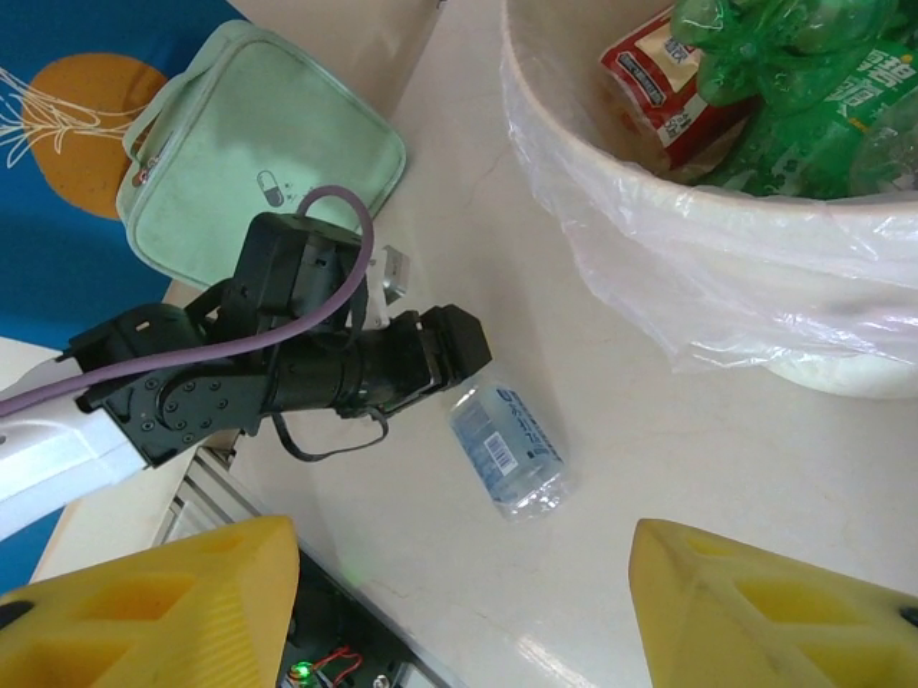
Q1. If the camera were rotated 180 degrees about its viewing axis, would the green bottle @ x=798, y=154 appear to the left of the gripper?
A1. yes

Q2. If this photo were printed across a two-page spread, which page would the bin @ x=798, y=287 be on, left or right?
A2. right

